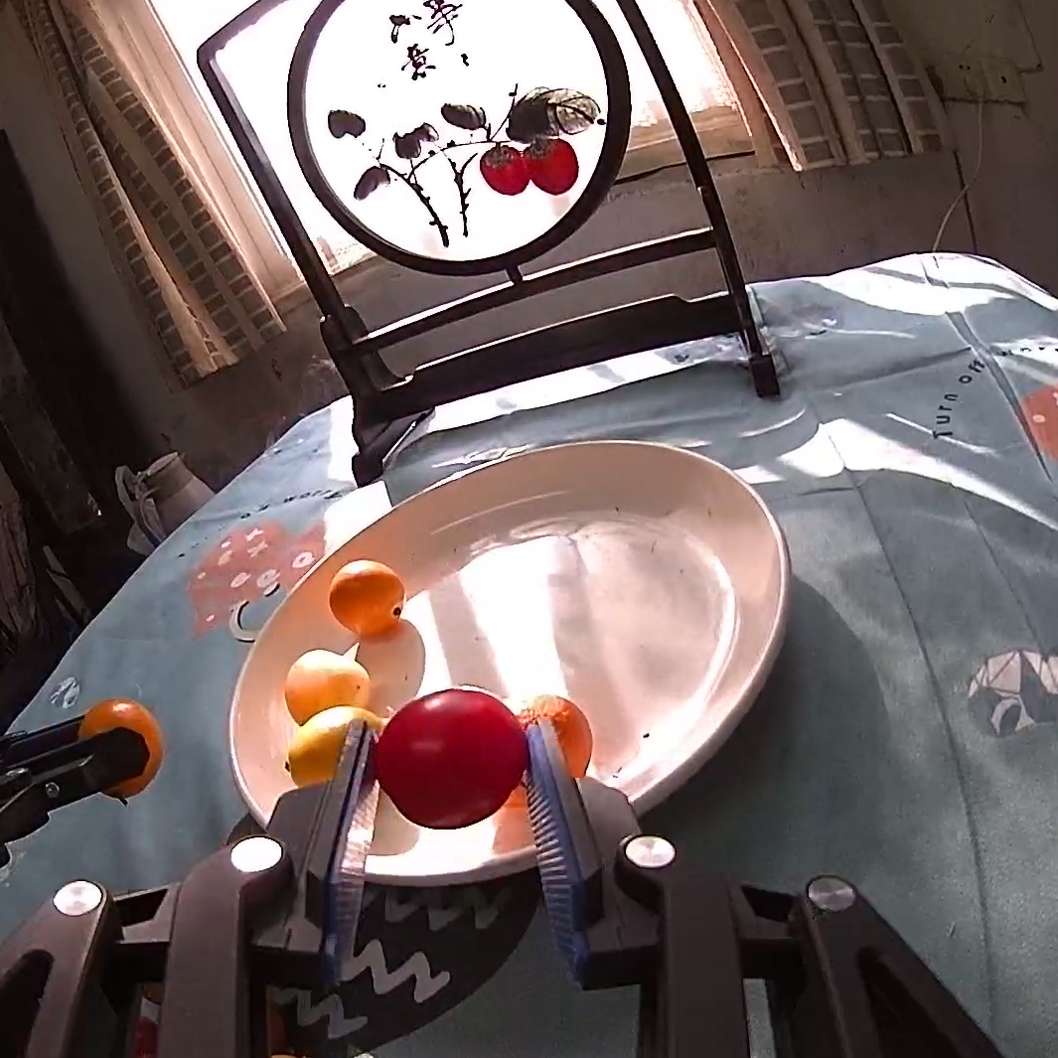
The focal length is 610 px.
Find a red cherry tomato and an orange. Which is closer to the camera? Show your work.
Red cherry tomato: pixel (454, 753), depth ≈ 11.0 cm
Orange: pixel (366, 592), depth ≈ 30.9 cm
Depths: 11.0 < 30.9
Closer: red cherry tomato
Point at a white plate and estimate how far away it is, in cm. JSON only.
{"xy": [620, 578], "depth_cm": 27.9}
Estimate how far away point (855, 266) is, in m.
0.786
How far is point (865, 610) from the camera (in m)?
0.201
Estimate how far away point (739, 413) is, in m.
0.368
